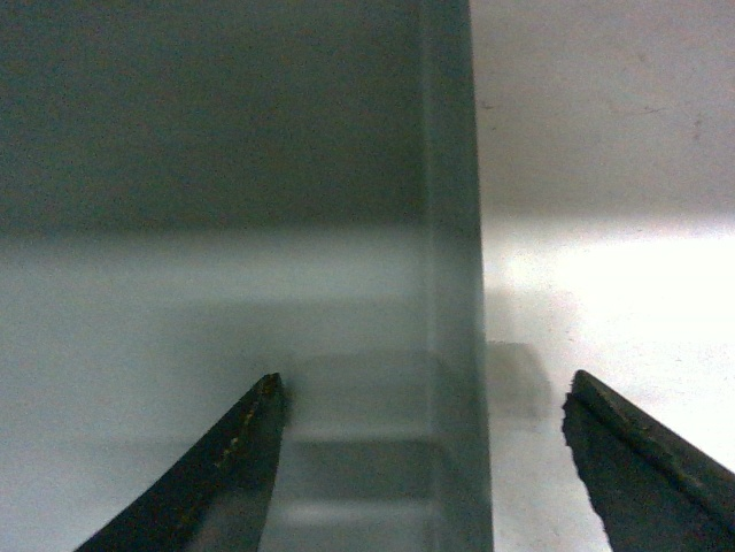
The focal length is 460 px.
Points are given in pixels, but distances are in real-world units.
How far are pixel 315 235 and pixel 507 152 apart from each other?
0.165 ft

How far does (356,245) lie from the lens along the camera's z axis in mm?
107

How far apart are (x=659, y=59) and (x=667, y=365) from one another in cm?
7.6

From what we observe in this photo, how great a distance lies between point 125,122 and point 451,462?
11.5 cm

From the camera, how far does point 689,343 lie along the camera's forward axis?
0.343 feet

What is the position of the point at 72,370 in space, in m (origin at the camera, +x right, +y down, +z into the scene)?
(-0.071, 0.020, 0.106)

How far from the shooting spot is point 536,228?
10.7 cm

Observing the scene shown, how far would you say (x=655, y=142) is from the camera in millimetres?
111

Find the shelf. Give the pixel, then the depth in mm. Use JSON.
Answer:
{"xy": [597, 230], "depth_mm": 107}

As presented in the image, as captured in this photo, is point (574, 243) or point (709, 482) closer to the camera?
point (709, 482)

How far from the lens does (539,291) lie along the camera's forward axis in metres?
0.11

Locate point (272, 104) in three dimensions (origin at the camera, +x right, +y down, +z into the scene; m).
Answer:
(-0.026, -0.045, 0.115)

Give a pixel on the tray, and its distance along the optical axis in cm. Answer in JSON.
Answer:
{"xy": [208, 173], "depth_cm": 11.2}

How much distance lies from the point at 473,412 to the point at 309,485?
0.04 metres

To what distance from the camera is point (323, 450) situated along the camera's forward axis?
103mm

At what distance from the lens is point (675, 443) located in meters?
0.07

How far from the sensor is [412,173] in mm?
109
